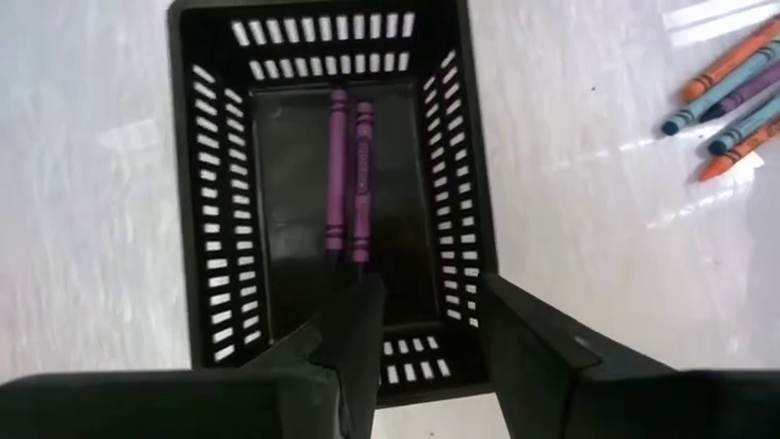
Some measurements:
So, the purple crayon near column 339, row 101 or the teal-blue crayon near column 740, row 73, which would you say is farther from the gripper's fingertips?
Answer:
the teal-blue crayon
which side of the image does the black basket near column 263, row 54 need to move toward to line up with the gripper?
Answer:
right
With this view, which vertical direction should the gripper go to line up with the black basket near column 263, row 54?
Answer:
up
